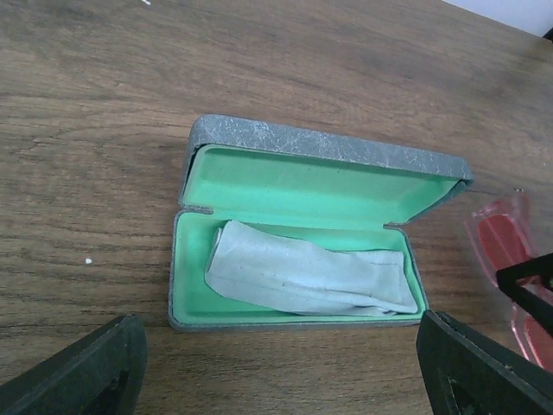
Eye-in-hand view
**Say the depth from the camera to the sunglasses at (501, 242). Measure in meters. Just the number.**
0.260

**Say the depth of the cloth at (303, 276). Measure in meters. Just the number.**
0.205

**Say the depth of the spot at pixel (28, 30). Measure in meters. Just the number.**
0.240

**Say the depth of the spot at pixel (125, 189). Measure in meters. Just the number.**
0.205

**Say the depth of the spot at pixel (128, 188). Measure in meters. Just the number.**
0.206

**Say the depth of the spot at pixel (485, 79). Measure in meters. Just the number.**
0.469

